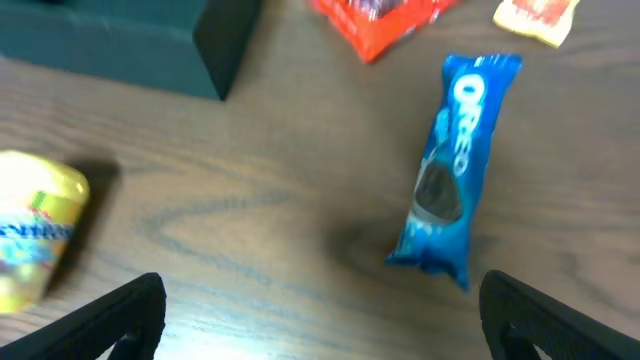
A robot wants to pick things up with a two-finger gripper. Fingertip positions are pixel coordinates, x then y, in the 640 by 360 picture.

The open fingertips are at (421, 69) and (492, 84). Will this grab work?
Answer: No

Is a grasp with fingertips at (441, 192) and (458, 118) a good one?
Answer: No

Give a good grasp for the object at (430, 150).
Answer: [[409, 139], [492, 168]]

